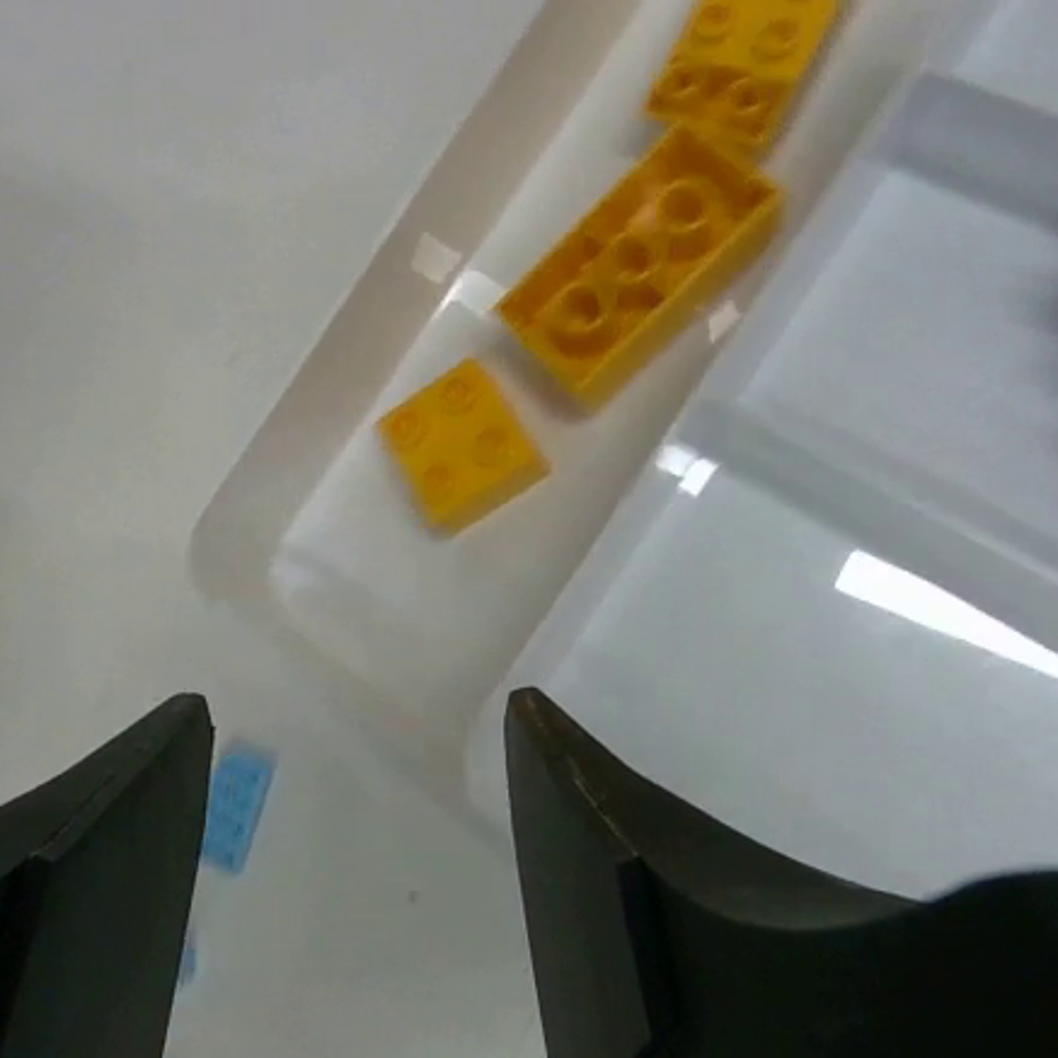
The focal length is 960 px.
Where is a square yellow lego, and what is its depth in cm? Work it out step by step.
Position in the image: (458, 441)
Endpoints: (423, 391), (497, 507)
Size in the image = sqrt((497 - 423)^2 + (507 - 391)^2) = 138 px
Physical size: about 3.4 cm
Depth = focal length * physical size / size in the image = 960 * 3.4 / 138 = 23.7 cm
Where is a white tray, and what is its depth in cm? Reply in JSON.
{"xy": [410, 623], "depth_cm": 25.4}
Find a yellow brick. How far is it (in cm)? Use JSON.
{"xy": [742, 59], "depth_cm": 22.1}
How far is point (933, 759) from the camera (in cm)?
20.6
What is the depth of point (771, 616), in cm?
22.1
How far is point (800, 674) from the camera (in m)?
0.218
